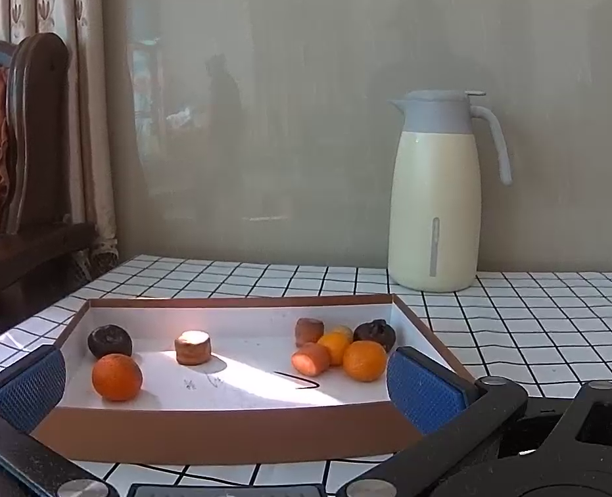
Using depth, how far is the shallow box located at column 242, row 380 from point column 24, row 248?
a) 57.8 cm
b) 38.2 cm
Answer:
b
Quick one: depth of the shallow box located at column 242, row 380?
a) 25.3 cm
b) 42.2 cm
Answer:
b
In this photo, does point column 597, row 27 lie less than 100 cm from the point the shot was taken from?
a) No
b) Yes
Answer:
b
